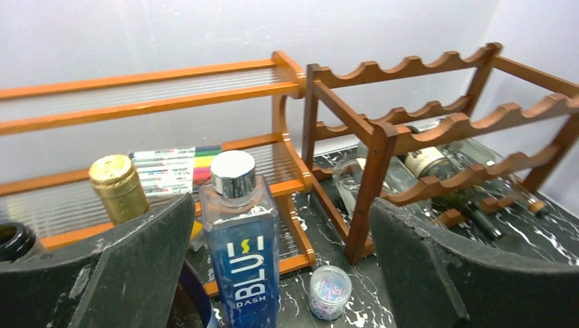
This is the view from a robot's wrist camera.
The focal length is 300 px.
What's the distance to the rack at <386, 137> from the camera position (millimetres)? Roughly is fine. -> 340 mm
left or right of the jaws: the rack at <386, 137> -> right
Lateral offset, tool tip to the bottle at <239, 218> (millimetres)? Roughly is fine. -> 32 mm left
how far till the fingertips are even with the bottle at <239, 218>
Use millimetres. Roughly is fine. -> 33 mm
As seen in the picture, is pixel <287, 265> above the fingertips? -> no
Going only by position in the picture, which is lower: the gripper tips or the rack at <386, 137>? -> the gripper tips
